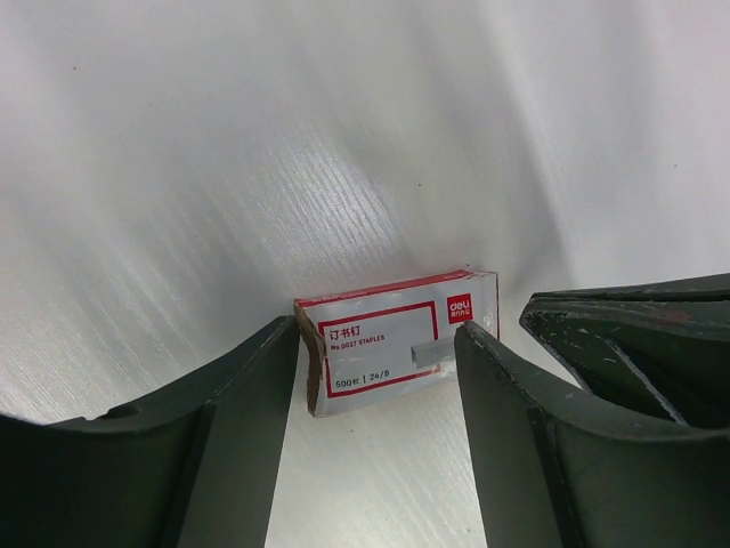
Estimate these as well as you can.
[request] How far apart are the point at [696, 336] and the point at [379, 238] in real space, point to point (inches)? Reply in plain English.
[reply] The distance is about 3.8 inches.
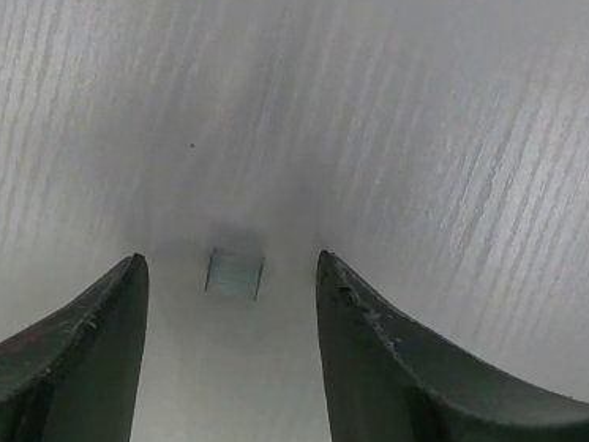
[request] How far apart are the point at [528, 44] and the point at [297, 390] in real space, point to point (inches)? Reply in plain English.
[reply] The distance is about 3.9 inches.
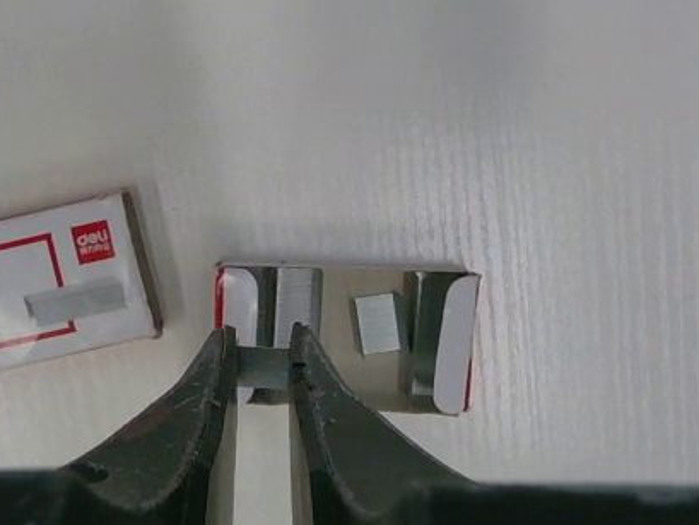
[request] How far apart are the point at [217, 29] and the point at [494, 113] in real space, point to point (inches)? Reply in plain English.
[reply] The distance is about 3.0 inches.
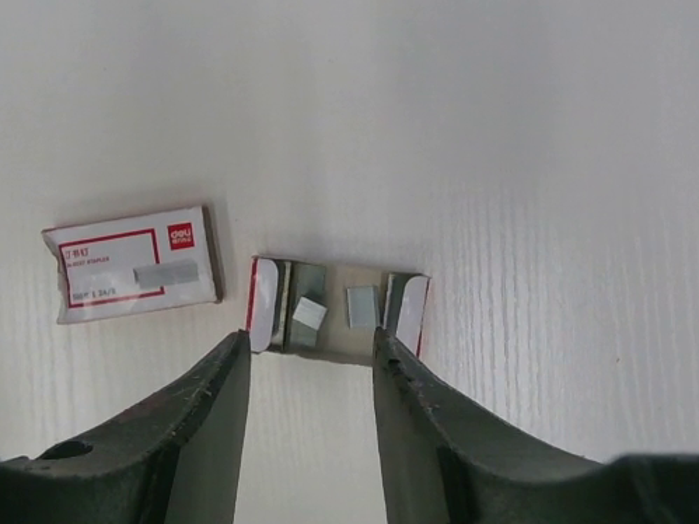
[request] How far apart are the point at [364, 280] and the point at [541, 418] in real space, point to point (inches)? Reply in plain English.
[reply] The distance is about 3.6 inches.
